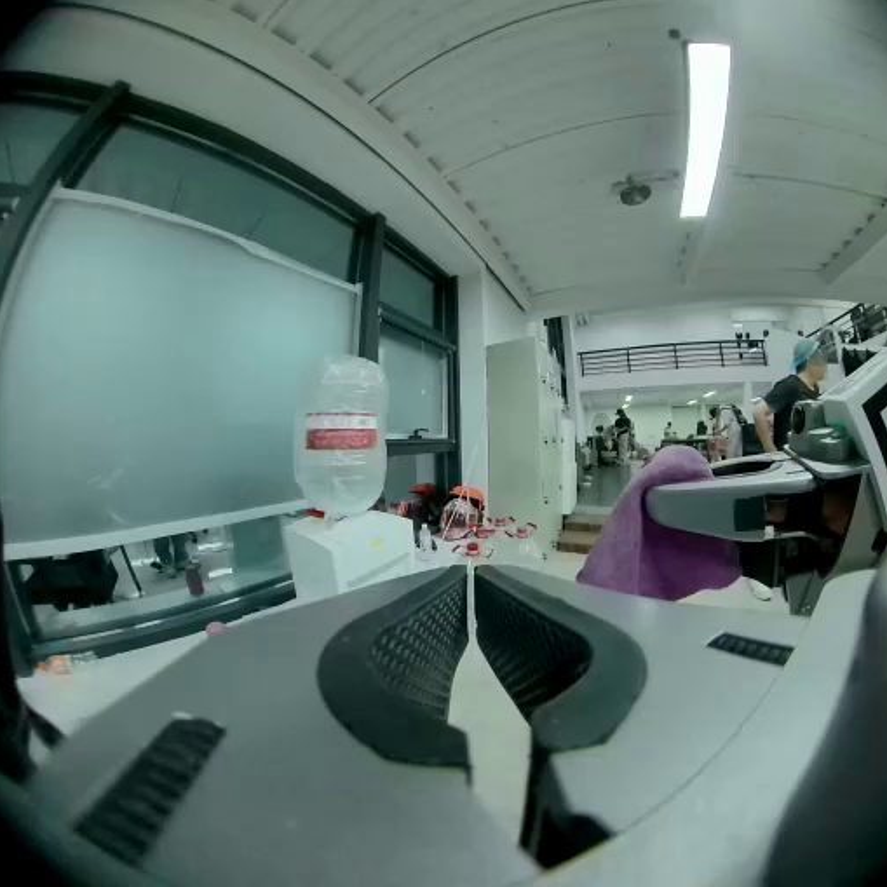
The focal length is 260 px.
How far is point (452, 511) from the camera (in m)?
1.81
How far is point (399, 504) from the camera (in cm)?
200.5
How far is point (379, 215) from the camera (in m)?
1.35
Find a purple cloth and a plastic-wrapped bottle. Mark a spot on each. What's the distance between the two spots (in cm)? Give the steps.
Purple cloth: at (640, 556), depth ≈ 14.5 cm
Plastic-wrapped bottle: at (342, 427), depth ≈ 64.5 cm
Offset in the image plane ≈ 44.7 cm
Depth offset = 64.5 - 14.5 = 50.0 cm
Total distance = √(offset in the image plane² + depth offset²) = √(44.7² + 50.0²) = 67.1 cm
